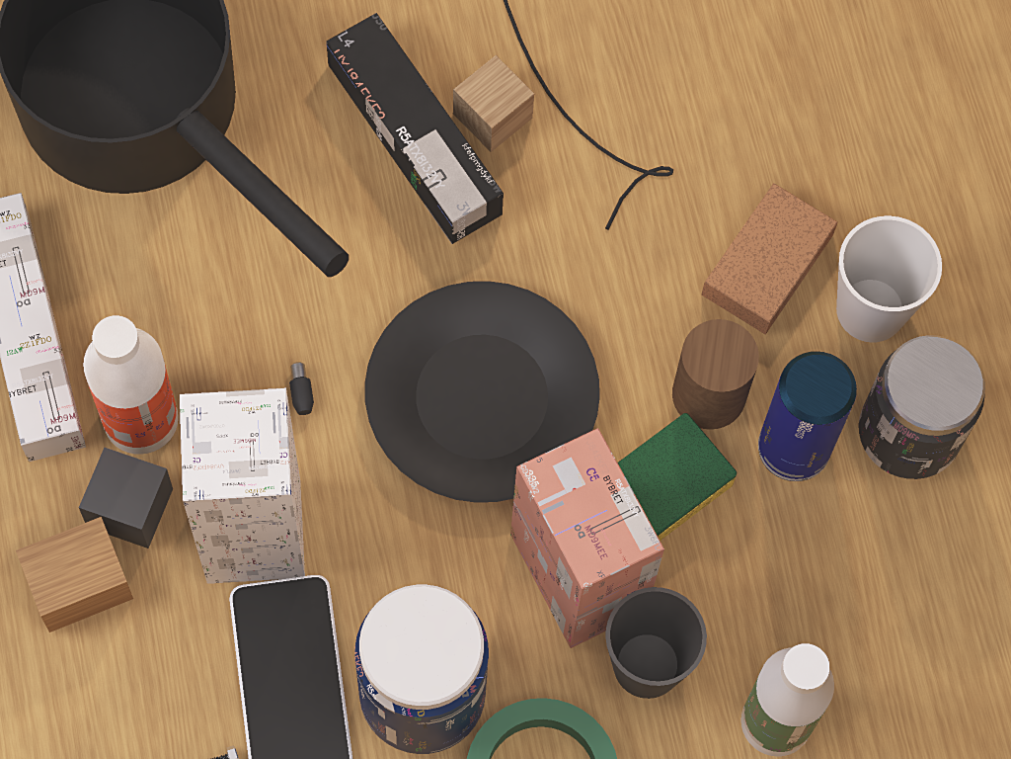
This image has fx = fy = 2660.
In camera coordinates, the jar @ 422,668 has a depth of 173 centimetres.
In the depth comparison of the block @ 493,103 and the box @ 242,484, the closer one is the box.
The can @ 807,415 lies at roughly 180 centimetres from the camera.
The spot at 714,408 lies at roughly 189 centimetres from the camera.
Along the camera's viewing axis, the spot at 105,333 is 177 centimetres out.
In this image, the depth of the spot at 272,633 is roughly 187 centimetres.
